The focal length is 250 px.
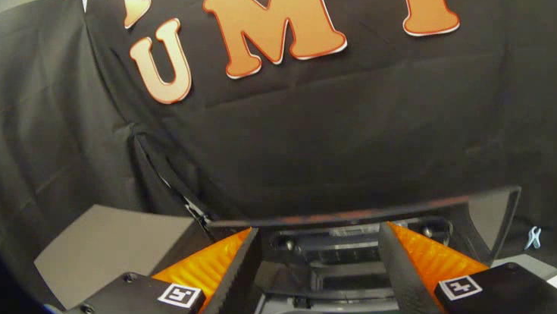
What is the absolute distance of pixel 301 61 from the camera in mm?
633

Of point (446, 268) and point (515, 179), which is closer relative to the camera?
point (446, 268)

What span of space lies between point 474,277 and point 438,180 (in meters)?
0.761

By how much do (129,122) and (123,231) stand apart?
93.6 cm

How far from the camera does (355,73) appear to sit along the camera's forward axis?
596mm

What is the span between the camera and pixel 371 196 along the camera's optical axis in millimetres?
815

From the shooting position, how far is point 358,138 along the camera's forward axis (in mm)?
701

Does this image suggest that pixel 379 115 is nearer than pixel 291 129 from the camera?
Yes

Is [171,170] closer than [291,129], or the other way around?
[291,129]

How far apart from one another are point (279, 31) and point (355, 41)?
0.214 metres

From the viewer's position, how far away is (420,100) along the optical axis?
569mm

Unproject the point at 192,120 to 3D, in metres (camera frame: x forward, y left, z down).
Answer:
(0.934, 0.345, -0.154)

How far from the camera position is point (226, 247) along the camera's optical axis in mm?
129

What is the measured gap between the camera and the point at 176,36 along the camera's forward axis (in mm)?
746

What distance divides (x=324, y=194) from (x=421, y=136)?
0.422 m

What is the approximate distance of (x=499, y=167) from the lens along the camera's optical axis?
576 millimetres

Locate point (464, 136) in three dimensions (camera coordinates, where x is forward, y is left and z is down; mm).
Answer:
(570, -534, -57)
